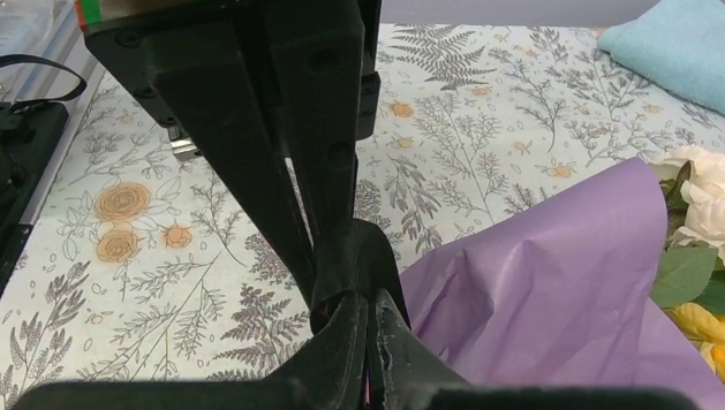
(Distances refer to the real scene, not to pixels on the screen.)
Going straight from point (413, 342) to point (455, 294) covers 10.8 cm.
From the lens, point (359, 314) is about 11.6 cm away.
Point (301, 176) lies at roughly 14.8 cm from the camera.
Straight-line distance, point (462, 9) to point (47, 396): 62.1 cm.
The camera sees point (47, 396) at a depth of 3.3 cm.
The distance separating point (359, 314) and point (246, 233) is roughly 24.5 cm.
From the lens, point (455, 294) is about 20.1 cm away.
